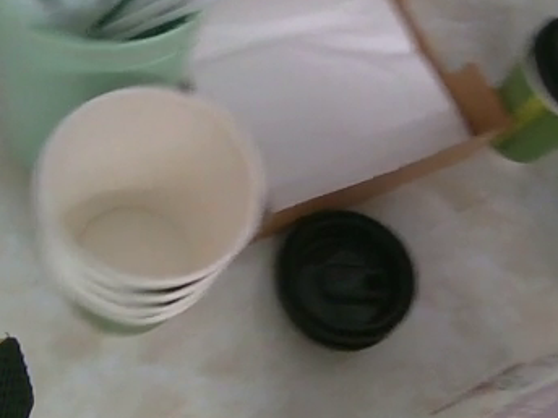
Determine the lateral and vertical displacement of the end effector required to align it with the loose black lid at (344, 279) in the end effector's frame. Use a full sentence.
It's 3 mm right and 190 mm down in the gripper's frame.
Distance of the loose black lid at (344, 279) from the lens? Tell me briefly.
416 mm, roughly.
